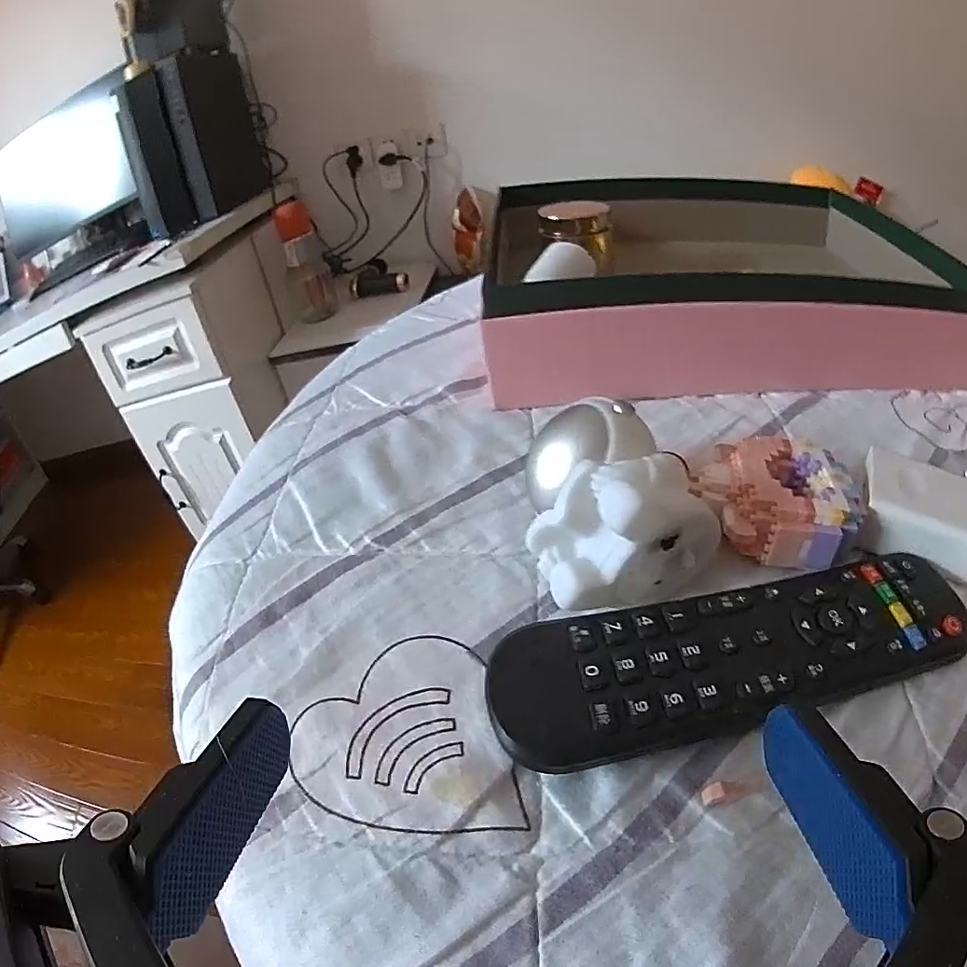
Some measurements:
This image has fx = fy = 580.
which nearer the white box at column 926, row 510 vs the black remote at column 584, row 691 ... black remote
the white figurine at column 626, row 531 distance to camera (centimetres) ... 14.2
estimated width of the white figurine at column 626, row 531 (centimetres) ... 4.7
direct distance the white box at column 926, row 510–the white figurine at column 626, row 531 (centimetres) ... 10.9
